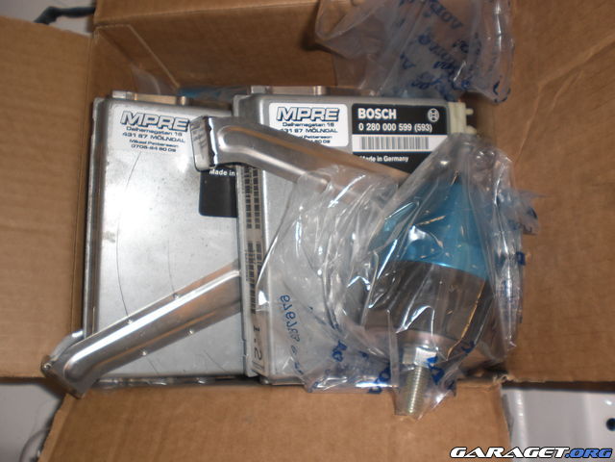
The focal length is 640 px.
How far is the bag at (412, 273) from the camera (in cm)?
42.8
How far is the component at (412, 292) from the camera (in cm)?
42.8
